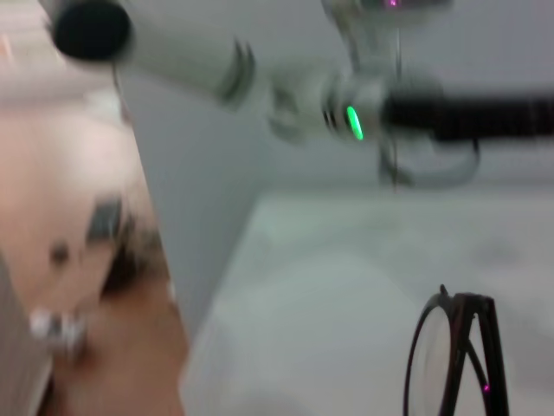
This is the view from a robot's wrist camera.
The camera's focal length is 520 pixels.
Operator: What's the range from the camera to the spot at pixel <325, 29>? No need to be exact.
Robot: 64 cm
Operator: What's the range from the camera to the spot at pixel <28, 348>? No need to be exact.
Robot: 117 cm
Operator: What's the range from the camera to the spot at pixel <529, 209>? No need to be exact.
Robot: 67 cm
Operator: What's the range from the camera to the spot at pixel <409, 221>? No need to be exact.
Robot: 66 cm
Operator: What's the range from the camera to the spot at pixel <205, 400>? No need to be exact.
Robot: 43 cm
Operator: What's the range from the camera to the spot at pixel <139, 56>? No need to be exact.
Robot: 34 cm
